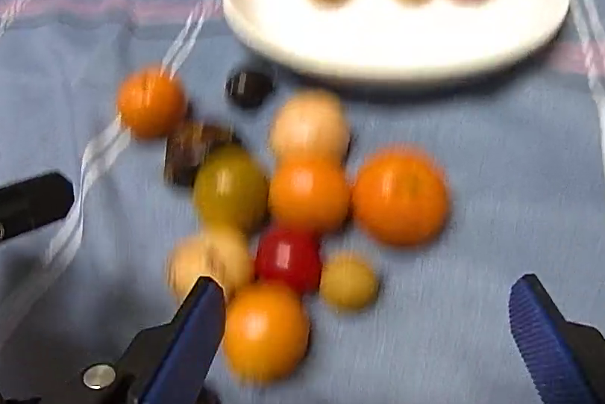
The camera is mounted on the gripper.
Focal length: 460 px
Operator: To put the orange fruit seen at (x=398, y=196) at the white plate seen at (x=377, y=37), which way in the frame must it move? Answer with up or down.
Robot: up
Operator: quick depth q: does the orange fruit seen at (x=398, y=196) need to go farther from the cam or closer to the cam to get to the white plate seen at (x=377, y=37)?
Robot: farther
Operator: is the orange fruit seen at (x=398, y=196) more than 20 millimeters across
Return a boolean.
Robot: true
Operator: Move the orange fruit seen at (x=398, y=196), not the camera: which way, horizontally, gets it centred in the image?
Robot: left
